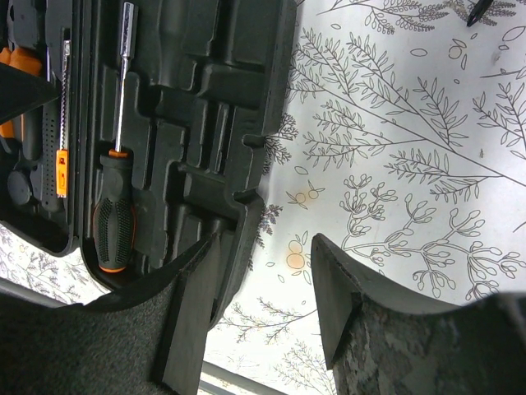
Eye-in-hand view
**To bring the metal shaft at <130, 41> within the gripper's grasp, should the gripper travel toward the camera image's right side?**
No

**With x growing to the right, is centre_x minus the metal shaft at <130, 41>'s x less than zero?**
No

